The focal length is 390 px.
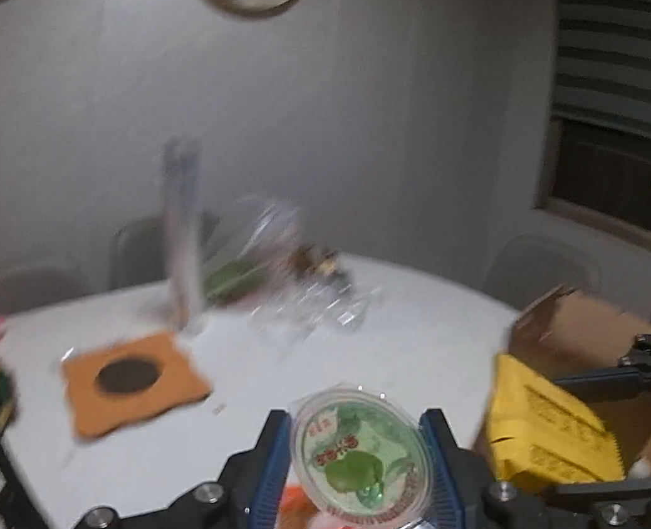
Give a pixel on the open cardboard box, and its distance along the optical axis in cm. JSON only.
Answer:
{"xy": [596, 335], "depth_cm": 35.3}

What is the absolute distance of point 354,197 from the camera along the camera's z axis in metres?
1.518

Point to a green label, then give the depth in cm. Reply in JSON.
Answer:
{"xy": [361, 450], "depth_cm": 10.5}

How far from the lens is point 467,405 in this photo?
443mm

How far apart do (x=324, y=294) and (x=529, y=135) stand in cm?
179.1

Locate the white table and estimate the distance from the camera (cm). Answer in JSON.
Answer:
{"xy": [245, 347], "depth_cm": 55.2}

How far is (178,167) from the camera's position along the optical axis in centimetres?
49.7

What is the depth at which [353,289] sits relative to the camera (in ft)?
2.328

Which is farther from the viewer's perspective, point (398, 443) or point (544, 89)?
point (544, 89)

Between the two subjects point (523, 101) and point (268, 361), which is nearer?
point (268, 361)

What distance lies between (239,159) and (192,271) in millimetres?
739

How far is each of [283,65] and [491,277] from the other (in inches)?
41.01

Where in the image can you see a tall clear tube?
(182, 234)

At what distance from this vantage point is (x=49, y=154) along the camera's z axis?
0.842 meters

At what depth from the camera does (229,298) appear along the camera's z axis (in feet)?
2.201

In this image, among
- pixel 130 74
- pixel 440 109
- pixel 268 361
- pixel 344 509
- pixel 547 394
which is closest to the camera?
pixel 344 509

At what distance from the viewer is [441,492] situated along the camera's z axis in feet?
0.274

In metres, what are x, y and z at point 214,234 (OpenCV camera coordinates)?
(-0.206, -0.060, 0.695)

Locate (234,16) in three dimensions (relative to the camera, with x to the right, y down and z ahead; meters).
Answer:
(-0.298, -0.796, 1.013)

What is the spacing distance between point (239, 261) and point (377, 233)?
1.114 meters

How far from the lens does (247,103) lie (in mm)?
1152
